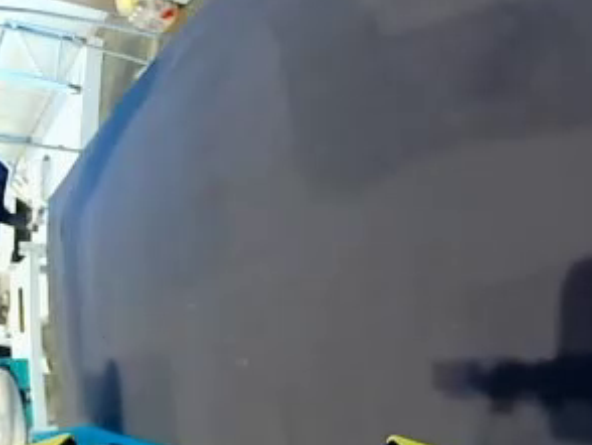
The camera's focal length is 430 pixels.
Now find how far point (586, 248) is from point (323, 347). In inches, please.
That's roughly 9.5 inches.
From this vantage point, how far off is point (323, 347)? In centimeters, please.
Depth: 37.3 centimeters.
